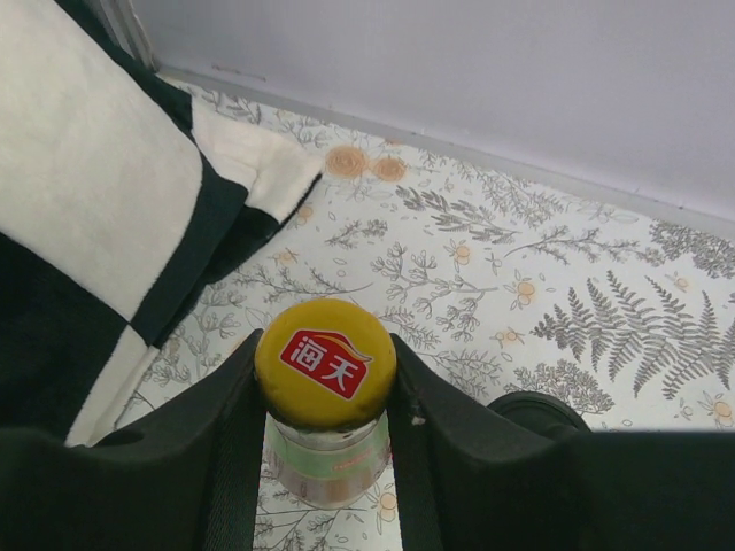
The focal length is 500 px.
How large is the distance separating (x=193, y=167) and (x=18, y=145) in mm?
124

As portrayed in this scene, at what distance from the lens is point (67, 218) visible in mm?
240

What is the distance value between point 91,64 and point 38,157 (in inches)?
2.72

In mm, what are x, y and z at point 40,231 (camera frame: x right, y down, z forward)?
(-158, -21, 227)

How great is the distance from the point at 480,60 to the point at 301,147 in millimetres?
165

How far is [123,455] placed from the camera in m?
0.060

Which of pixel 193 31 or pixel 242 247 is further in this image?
pixel 193 31

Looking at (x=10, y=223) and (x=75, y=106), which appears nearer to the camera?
(x=10, y=223)

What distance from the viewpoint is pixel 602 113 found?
0.401 metres

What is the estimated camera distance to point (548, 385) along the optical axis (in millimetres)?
364

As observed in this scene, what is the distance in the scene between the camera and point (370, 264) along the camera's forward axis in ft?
1.337

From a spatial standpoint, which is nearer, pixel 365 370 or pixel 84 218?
pixel 365 370

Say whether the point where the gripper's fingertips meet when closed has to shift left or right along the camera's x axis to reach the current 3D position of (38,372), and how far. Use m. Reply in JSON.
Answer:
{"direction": "left", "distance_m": 0.152}

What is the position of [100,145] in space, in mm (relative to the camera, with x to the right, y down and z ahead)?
(-146, -71, 259)

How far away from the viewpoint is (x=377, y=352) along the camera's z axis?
0.375 ft

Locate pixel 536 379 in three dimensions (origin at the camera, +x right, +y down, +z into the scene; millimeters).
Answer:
(123, 76, 366)

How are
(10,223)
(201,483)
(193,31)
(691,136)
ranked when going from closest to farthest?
(201,483) → (10,223) → (691,136) → (193,31)

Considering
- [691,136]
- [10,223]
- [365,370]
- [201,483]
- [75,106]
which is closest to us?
[201,483]

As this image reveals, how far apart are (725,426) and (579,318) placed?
117 millimetres

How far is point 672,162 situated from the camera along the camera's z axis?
1.370 ft

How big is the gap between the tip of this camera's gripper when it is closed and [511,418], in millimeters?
133

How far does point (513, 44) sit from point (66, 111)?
309 mm

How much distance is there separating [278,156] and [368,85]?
109 millimetres

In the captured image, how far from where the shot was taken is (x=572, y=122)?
0.419m

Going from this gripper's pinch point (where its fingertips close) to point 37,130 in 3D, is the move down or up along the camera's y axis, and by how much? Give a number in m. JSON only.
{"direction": "up", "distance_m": 0.091}

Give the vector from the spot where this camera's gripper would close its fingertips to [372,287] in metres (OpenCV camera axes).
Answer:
(0.015, -0.011, 0.249)

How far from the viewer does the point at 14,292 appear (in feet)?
0.716
